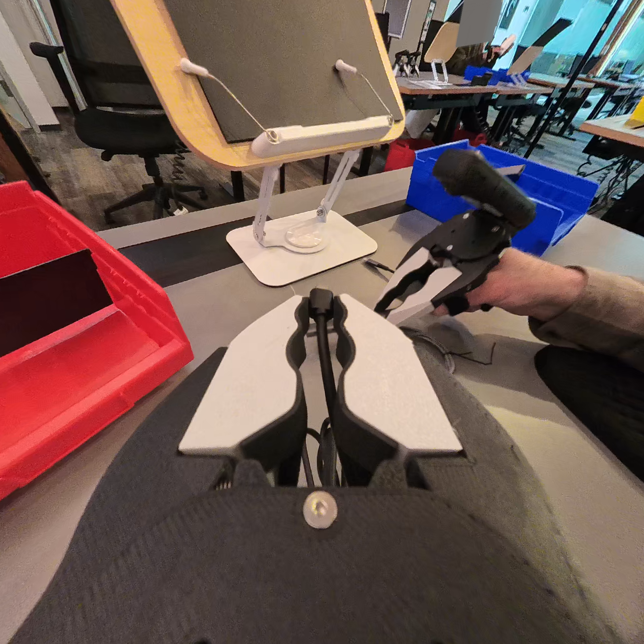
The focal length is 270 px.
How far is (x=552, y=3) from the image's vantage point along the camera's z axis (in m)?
4.346

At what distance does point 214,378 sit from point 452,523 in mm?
67

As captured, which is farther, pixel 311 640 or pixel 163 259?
pixel 163 259

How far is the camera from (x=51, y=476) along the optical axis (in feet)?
0.706

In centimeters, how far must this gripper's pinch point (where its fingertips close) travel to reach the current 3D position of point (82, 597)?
12.0

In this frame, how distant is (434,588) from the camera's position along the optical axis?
40 mm

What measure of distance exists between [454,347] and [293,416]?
32.5 cm

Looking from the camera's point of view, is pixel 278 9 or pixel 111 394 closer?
pixel 111 394

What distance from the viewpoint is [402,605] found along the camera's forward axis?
0.039m

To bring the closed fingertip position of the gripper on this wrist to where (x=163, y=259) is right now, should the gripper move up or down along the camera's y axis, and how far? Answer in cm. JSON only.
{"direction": "up", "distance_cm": 8.3}

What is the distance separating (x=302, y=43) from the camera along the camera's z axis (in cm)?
31.2

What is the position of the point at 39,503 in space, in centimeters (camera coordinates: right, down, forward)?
(-21.3, 13.7, 20.3)

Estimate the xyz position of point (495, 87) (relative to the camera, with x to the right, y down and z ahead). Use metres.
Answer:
(1.528, -2.062, 2.378)

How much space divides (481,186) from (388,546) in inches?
10.54

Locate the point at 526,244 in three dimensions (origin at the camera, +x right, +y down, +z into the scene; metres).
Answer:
(0.353, -0.133, 0.465)

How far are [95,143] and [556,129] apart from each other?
6.992m

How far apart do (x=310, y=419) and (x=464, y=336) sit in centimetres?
23.3

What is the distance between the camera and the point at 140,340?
30.4 cm

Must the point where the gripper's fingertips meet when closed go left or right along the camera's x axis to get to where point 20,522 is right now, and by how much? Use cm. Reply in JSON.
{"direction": "left", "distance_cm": 21.8}

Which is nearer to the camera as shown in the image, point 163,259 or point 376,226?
point 163,259

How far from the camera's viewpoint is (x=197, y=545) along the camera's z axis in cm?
4.5

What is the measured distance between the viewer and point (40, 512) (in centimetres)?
20.0

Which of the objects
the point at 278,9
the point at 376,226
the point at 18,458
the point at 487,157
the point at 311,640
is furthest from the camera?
the point at 487,157

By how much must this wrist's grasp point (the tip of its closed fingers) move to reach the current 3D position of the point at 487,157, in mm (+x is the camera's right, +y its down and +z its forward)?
(376, -364, 471)

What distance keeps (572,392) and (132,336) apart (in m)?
0.494

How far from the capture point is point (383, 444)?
0.210 ft

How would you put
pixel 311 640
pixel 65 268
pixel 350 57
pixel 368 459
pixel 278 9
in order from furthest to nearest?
pixel 350 57
pixel 278 9
pixel 65 268
pixel 368 459
pixel 311 640
